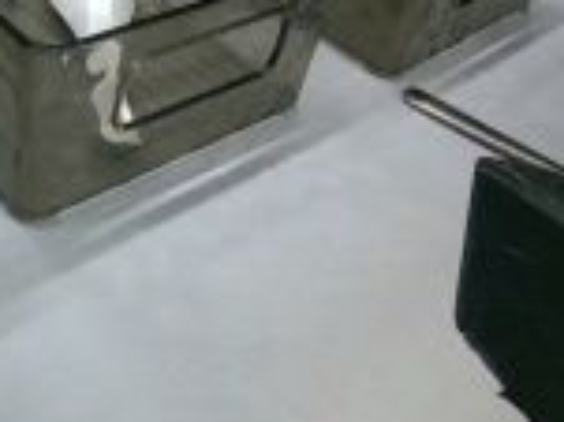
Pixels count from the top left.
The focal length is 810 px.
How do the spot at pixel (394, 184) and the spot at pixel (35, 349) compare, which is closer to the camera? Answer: the spot at pixel (35, 349)
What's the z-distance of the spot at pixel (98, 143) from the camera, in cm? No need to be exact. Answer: 28cm
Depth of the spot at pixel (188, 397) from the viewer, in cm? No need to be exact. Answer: 25cm
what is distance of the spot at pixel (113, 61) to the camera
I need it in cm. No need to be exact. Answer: 25cm
